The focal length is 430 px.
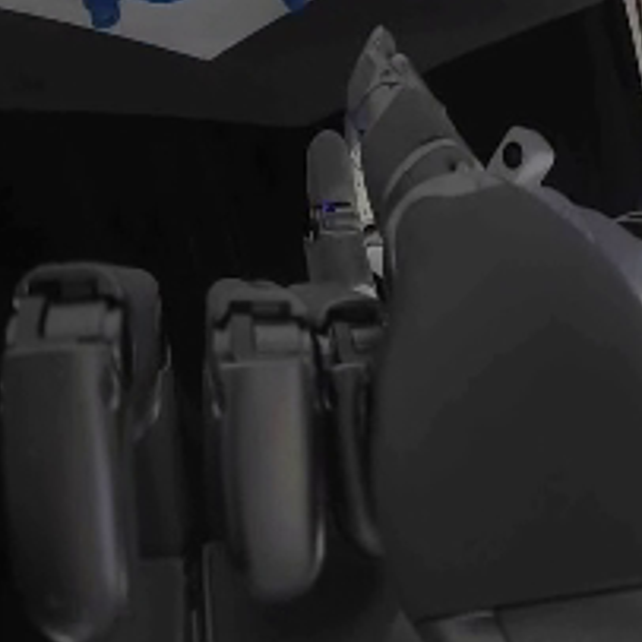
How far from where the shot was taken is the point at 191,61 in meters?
0.344

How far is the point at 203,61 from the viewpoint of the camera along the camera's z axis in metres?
0.353

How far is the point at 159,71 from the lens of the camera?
1.094 feet

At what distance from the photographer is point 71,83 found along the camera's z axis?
0.284 m

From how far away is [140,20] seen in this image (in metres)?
0.246

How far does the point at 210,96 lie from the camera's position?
17.36 inches

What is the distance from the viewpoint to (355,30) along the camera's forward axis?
402 millimetres

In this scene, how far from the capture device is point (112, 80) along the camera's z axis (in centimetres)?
31.2
